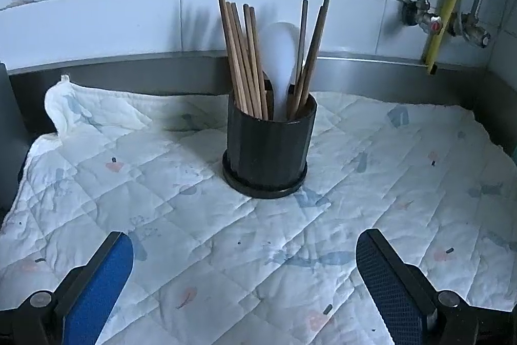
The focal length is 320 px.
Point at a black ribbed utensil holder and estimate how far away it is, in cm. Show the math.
Pixel: (266, 156)
Edges: (227, 141), (308, 149)
Size in the image = sqrt((308 - 227)^2 + (149 - 141)^2) = 81 px
True size ≈ 9.6 cm
Distance from the camera = focal length * true size / size in the image = 320 * 9.6 / 81 = 37.9 cm
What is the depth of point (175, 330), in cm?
24.7
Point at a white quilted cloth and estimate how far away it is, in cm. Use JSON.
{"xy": [246, 337], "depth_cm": 24.8}
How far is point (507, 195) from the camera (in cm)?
38.3
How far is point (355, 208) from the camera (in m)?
0.379
